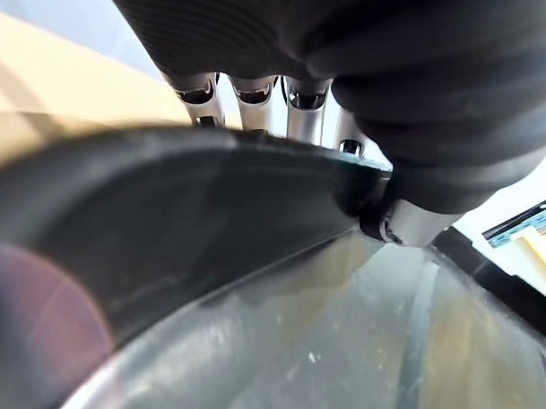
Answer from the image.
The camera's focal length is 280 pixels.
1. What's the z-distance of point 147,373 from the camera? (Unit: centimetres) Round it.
From the viewpoint of this photo, point 147,373 is 10cm away.
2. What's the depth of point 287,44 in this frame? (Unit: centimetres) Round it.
The z-distance from the camera to point 287,44 is 7cm.
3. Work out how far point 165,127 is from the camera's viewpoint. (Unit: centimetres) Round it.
The range from the camera to point 165,127 is 7cm.
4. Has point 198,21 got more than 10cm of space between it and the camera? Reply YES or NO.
NO
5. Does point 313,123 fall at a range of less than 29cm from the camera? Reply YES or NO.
YES
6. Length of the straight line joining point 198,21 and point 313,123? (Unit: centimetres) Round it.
The actual distance between point 198,21 and point 313,123 is close to 8cm.
